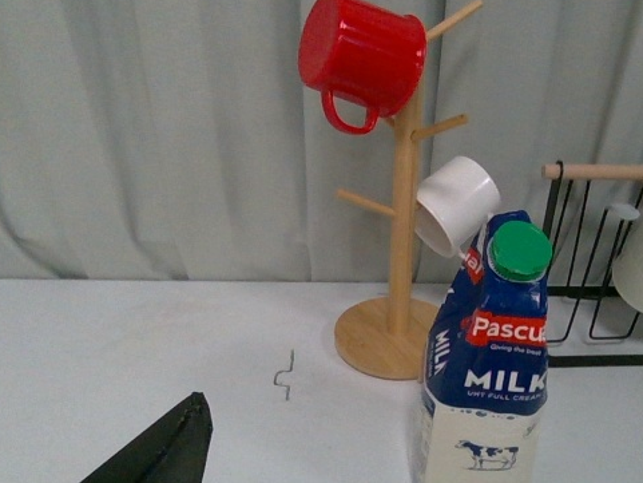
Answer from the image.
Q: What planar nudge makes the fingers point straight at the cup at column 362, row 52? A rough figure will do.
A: 1 centimeter left and 3 centimeters up
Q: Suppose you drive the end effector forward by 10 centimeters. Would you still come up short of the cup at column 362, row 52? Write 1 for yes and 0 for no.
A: 1
